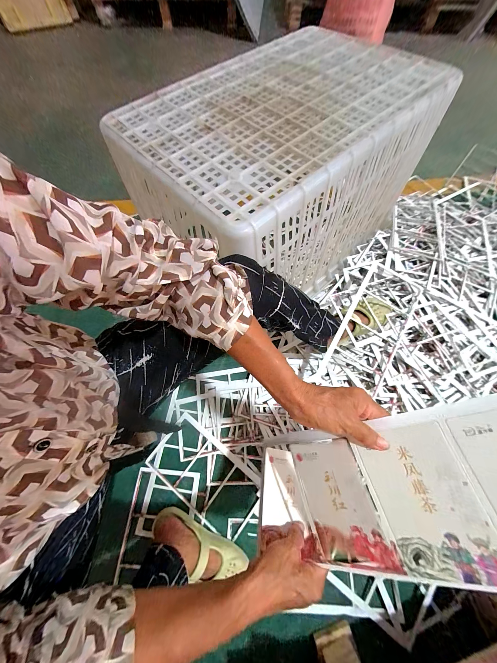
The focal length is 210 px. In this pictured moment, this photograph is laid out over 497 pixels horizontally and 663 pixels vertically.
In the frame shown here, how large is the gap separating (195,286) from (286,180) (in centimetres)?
26.1

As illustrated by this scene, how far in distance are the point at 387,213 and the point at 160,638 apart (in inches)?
41.78

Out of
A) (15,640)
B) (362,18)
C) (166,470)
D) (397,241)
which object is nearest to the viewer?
(15,640)

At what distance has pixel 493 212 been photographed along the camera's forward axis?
859 millimetres

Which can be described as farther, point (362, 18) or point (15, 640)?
point (362, 18)

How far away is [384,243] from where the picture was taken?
0.706 metres

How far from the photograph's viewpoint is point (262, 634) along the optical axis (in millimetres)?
461

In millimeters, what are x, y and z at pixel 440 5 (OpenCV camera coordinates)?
(1260, -2145, 1383)

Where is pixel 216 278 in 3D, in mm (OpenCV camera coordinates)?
(-37, -61, 245)

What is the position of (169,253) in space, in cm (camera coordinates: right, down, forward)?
(-8.4, -8.2, 22.3)

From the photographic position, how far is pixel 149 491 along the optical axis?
545 millimetres

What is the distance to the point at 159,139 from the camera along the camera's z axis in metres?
0.413

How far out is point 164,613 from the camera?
0.738 ft

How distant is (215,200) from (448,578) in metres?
0.535

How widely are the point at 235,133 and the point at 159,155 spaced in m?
0.151

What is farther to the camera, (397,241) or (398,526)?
(397,241)

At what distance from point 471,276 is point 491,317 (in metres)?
0.140

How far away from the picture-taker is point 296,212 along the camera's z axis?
36.1 centimetres

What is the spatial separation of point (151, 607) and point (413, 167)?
100.3 cm

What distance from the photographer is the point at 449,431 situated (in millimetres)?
215

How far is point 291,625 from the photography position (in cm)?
46.3

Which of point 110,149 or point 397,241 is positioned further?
point 397,241

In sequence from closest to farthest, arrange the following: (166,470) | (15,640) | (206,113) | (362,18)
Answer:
(15,640) → (206,113) → (166,470) → (362,18)
